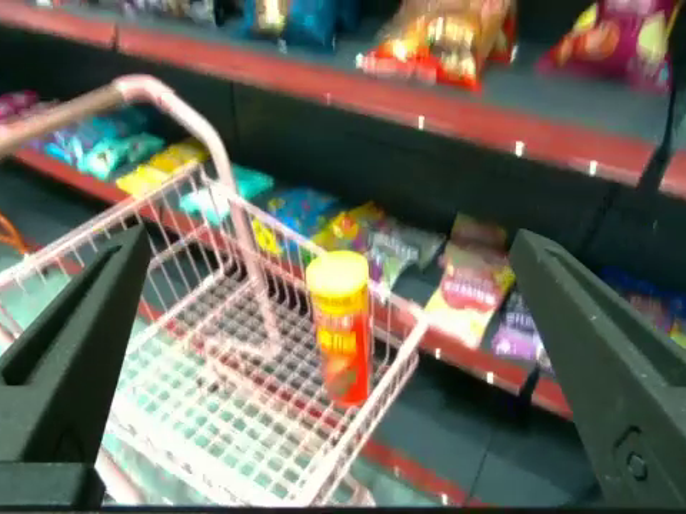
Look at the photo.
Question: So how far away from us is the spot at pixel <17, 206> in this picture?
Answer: 178.5 cm

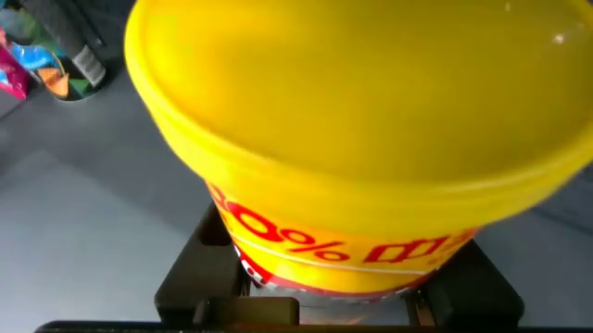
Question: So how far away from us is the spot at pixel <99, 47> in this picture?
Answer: 36.0 cm

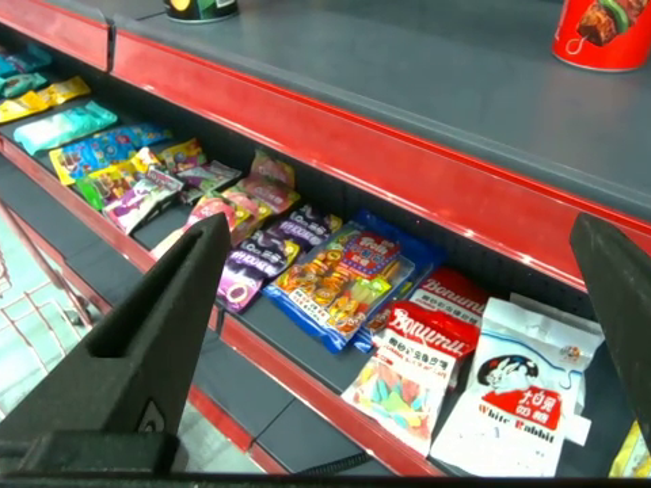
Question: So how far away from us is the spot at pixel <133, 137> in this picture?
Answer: 107.7 cm

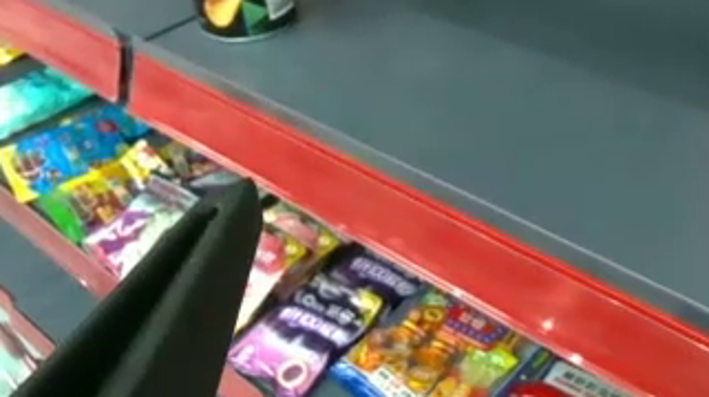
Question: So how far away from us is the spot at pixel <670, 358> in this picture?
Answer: 28.2 cm

